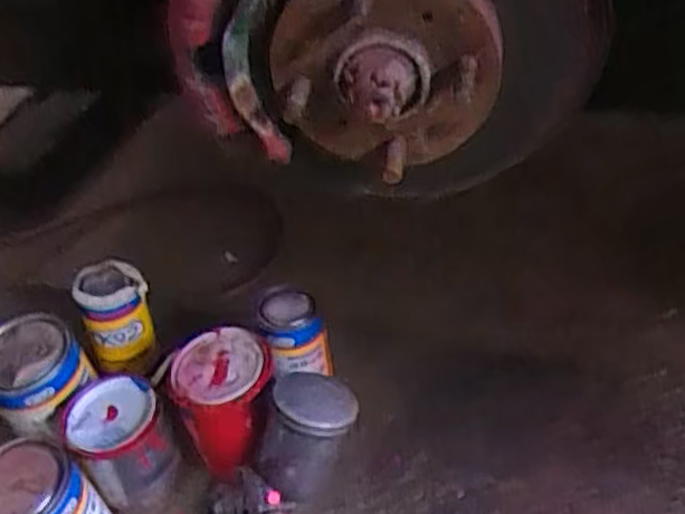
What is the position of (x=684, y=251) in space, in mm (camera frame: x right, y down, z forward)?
(522, -8, 1292)

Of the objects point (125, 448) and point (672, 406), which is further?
point (672, 406)

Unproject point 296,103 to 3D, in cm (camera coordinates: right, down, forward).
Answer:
(-2.9, -9.7, 52.5)

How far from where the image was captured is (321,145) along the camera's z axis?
1.761 feet

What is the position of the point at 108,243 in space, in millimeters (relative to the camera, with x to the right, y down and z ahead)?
(-435, -26, 1541)

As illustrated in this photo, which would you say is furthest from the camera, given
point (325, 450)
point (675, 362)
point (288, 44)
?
point (675, 362)

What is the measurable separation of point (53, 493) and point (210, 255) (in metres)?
0.715

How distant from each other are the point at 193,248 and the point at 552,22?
985 mm

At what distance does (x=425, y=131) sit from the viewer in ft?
1.714

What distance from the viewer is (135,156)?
1.370m

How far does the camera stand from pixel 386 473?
2.914 ft

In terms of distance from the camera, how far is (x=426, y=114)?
0.504m

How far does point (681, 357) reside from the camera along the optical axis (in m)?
1.190

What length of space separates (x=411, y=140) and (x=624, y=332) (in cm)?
77.4

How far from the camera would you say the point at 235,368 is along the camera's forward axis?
84.8 cm

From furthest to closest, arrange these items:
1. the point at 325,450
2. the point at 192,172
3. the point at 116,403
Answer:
the point at 192,172 → the point at 116,403 → the point at 325,450

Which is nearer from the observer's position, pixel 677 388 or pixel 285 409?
pixel 285 409

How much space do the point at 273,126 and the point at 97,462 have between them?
43.8 cm

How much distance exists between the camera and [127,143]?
1349 mm

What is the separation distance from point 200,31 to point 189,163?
0.824 meters

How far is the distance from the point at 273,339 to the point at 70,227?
0.838 metres

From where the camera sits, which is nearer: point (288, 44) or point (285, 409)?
point (288, 44)

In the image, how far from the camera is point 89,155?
141.6cm
